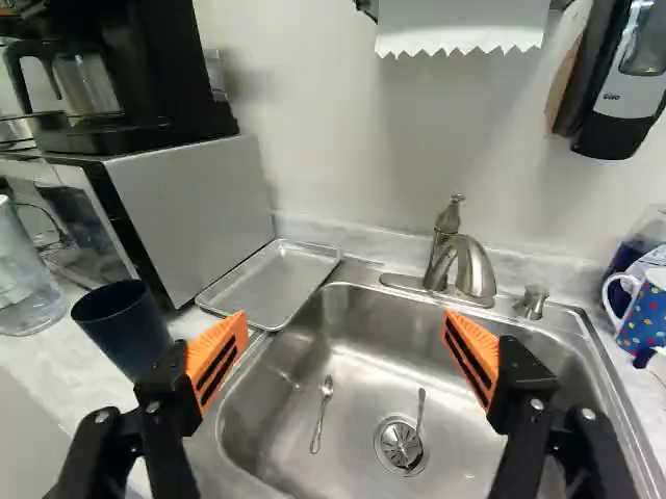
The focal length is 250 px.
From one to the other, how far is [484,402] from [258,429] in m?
0.48

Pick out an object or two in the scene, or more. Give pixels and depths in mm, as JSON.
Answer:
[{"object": "metal tray", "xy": [273, 283], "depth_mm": 628}, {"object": "sink", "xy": [359, 348], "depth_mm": 674}, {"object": "dark cup", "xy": [123, 327], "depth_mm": 321}, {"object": "microwave", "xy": [193, 224], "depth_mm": 505}, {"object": "faucet", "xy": [468, 268], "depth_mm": 340}, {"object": "drain", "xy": [400, 445], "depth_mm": 518}]

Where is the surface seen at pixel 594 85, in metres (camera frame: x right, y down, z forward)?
(0.361, -0.254, 0.341)

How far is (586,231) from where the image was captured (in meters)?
0.51

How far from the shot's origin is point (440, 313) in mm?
559

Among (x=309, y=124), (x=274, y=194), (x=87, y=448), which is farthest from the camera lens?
(x=274, y=194)

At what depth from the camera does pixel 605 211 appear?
1.576ft

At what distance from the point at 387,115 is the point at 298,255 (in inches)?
17.05

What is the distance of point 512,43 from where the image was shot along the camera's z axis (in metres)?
0.28

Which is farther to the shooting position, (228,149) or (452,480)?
(228,149)

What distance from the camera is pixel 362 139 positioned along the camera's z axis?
59.3 cm

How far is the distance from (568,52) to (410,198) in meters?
0.36

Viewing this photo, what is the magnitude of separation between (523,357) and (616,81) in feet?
1.51

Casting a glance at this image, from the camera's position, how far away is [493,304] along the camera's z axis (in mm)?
548

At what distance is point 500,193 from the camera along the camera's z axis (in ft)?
1.78

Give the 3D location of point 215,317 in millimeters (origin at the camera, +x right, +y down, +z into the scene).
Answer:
(-277, 123, 529)

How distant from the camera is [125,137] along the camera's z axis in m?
0.39

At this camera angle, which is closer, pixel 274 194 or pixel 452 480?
pixel 452 480
